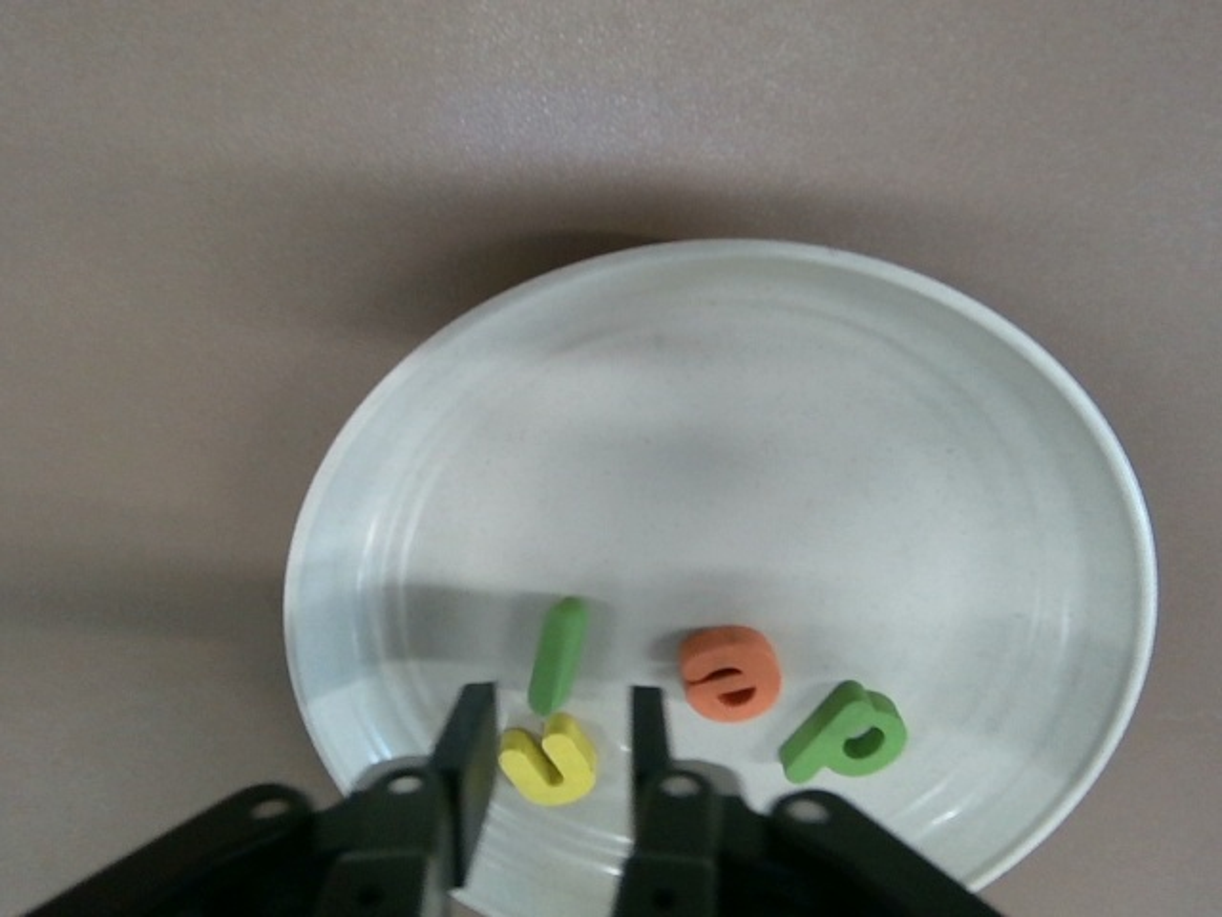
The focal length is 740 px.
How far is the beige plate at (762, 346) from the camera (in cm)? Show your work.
Real size ~ 19.1 cm
Edge pixels: (286, 603), (1154, 545)
Size in the image = sqrt((1154 - 286)**2 + (603 - 545)**2) = 870 px
Depth = focal length * real size / size in the image = 740 * 19.1 / 870 = 16.2 cm
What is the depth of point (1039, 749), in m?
0.187
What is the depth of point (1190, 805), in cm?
21.3
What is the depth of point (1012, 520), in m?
0.175
